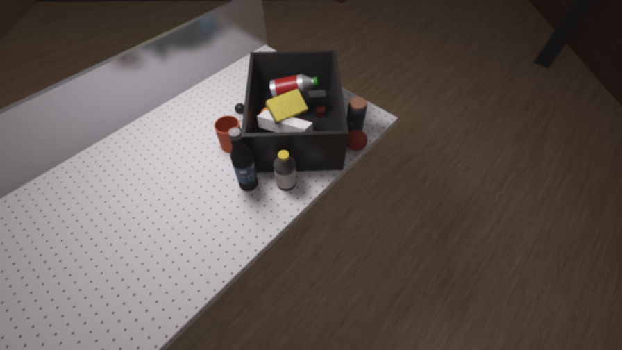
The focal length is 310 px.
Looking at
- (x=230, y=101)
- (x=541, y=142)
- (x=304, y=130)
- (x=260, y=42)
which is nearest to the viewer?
(x=304, y=130)

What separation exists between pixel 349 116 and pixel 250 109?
0.32 m

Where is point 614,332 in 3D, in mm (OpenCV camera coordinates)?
(1508, 784, 1554)

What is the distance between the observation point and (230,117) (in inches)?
39.88

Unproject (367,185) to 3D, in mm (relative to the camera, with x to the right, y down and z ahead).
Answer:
(373, 66, 2063)

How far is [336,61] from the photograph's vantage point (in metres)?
1.06

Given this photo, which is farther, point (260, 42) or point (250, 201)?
point (260, 42)

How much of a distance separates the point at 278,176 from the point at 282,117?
0.606 feet

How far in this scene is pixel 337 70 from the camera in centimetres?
103.6

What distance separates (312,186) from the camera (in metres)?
0.97

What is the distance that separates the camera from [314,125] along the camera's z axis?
3.675 feet

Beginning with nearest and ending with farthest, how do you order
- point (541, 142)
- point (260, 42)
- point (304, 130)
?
point (304, 130) → point (260, 42) → point (541, 142)

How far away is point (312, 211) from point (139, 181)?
1131mm

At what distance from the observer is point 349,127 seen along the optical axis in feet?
3.49

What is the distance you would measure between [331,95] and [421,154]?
1.26 m

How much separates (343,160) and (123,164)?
71.2 cm

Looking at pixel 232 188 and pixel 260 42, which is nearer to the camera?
pixel 232 188

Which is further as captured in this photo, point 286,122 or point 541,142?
point 541,142

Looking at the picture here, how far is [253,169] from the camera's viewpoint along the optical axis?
0.90 meters

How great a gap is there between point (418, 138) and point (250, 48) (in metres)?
1.45

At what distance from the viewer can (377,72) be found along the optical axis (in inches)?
108.68

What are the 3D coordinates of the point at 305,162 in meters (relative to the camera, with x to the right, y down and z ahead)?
(-0.016, -0.040, 0.967)

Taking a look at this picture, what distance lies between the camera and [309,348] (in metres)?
1.51
